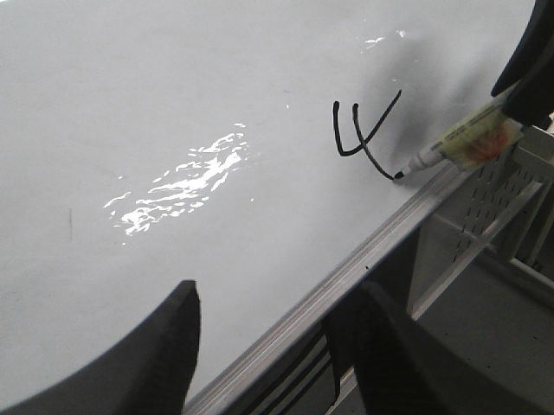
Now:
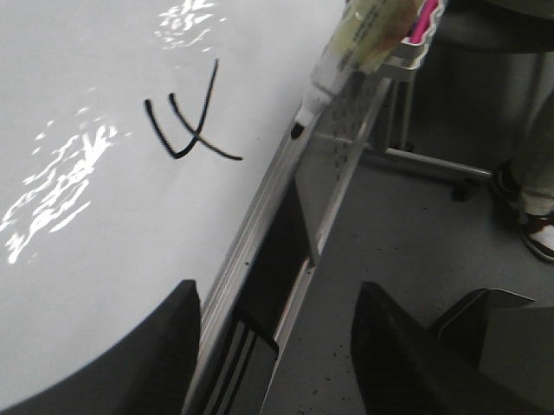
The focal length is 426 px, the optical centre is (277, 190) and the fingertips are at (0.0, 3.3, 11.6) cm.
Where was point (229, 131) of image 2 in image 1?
[390, 151]
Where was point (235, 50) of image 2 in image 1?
[417, 89]
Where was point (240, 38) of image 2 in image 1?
[425, 81]
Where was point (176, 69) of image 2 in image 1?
[366, 86]
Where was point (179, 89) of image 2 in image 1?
[363, 102]
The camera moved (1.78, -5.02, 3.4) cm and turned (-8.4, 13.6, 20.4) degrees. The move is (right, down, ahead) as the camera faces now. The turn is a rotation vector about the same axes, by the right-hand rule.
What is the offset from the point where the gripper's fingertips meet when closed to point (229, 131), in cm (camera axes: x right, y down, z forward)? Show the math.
Same point in image 1: (390, 151)
Lens distortion: small
Without the rotation = (390, 151) rotated by (8.4, -13.6, -20.4) degrees = (258, 70)
Shift in y = 70 - 131 = -61 px
Pixels from centre = 70 - 190 = -120 px
Depth = (focal length × move down - pixels from centre × move ahead) / shift = (426 × (-5.02) - (-120) × 3.4) / (-61) = (-2138.52 - (-408)) / (-61) = -1730.52 / (-61) = 28.4 cm
Right of the camera = (x - centre x) × depth / focal length = (229 - 277) × 28.4 / 426 = -3.2 cm
Down from the camera = (y - centre y) × depth / focal length = (131 - 190) × 28.4 / 426 = -3.9 cm
From the fingertips = (right, down, depth) - fingertips = (-3.2, -3.9, 28.4) - (0.0, 3.3, 11.6) = (-3.2, -7.2, 16.8) cm
Would the fingertips close on that exact spot? no
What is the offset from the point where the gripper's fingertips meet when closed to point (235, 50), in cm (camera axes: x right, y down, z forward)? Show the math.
Same point in image 1: (417, 89)
Lens distortion: small
Without the rotation = (417, 89) rotated by (8.4, -13.6, -20.4) degrees = (263, 0)
Shift in y = 0 - 50 = -50 px
Pixels from centre = 0 - 190 = -190 px
Depth = (focal length × move down - pixels from centre × move ahead) / shift = (426 × (-5.02) - (-190) × 3.4) / (-50) = (-2138.52 - (-646)) / (-50) = -1492.52 / (-50) = 29.9 cm
Right of the camera = (x - centre x) × depth / focal length = (235 - 277) × 29.9 / 426 = -2.9 cm
Down from the camera = (y - centre y) × depth / focal length = (50 - 190) × 29.9 / 426 = -9.8 cm
From the fingertips = (right, down, depth) - fingertips = (-2.9, -9.8, 29.9) - (0.0, 3.3, 11.6) = (-2.9, -13.1, 18.3) cm
Would the fingertips close on that exact spot? no
